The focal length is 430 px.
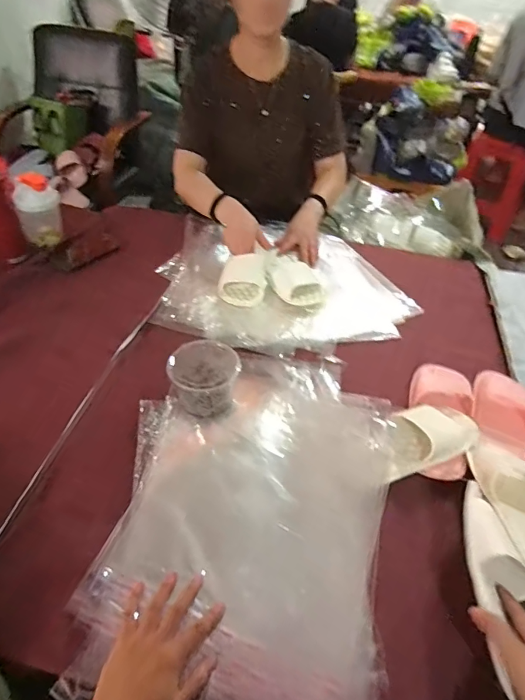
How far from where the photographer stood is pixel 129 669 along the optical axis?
0.444m

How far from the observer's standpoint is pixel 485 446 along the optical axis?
668 mm

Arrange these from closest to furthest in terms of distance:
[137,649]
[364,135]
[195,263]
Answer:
[137,649], [195,263], [364,135]

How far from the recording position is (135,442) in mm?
688

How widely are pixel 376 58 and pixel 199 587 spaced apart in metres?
2.709

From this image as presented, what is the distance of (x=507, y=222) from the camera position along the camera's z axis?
6.768 ft

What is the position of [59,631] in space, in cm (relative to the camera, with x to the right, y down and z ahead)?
(-23.3, 32.0, 49.3)

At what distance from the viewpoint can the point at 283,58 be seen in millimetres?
1004

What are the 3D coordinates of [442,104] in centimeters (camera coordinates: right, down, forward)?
(72.8, -100.3, 177.8)

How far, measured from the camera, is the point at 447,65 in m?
2.108

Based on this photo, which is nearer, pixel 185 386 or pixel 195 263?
pixel 185 386

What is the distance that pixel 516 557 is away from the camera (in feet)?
1.708

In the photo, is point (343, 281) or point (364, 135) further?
point (364, 135)

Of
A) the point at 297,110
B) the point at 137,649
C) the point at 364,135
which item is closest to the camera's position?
the point at 137,649

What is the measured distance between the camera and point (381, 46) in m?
2.313

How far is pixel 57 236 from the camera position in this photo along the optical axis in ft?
3.207

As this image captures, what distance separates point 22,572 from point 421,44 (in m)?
2.677

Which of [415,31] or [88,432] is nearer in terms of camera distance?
[88,432]

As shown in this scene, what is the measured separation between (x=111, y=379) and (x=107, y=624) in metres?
0.371

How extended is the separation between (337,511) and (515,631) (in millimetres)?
215

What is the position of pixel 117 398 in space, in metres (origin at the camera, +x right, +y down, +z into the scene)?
(-0.247, 0.080, 0.722)

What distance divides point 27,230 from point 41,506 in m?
0.615

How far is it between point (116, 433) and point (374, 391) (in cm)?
44.2
